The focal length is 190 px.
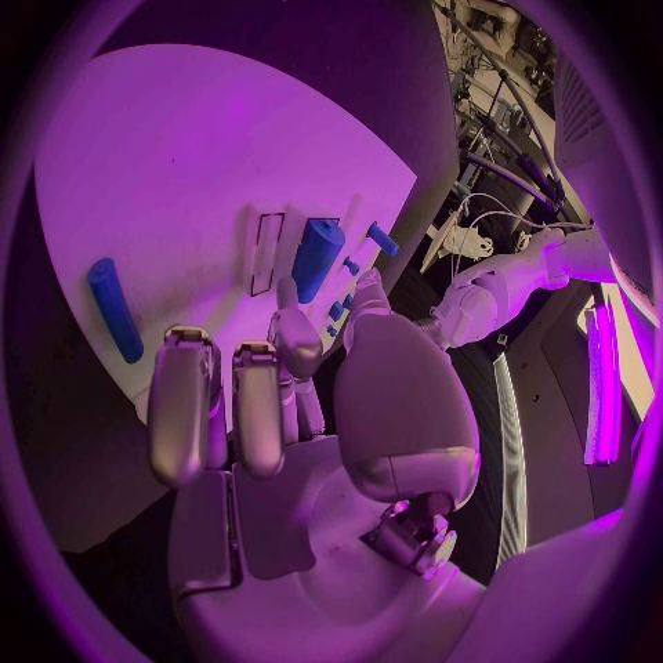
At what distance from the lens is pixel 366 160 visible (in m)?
0.143

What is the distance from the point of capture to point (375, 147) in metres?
0.138

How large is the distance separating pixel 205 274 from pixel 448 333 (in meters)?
0.338

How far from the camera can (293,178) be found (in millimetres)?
107

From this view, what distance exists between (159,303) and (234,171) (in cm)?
7.4

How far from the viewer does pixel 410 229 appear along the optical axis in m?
0.417

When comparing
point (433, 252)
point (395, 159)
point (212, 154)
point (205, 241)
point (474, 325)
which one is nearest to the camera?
point (212, 154)

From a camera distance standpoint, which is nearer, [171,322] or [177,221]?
[177,221]

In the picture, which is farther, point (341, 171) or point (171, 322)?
point (341, 171)

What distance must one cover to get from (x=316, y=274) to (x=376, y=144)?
11.5 cm

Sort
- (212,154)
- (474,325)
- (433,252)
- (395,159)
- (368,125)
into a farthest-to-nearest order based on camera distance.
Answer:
(433,252), (474,325), (395,159), (368,125), (212,154)

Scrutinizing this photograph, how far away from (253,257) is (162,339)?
0.257ft

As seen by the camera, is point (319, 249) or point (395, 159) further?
point (395, 159)

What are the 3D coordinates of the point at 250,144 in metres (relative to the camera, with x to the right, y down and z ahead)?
(-0.039, -0.077, 0.073)

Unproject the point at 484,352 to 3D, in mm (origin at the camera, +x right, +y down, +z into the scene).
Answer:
(2171, 242, 2032)

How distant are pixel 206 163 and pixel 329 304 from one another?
238 millimetres

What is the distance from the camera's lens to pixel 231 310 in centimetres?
14.0

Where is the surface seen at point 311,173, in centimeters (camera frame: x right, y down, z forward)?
(-1.0, -8.9, 11.4)

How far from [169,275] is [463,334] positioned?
1.201 ft

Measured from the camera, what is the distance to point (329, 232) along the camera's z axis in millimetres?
130

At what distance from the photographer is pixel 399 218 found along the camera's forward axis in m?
0.308

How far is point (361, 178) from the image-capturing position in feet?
0.509

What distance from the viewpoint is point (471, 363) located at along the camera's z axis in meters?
1.939
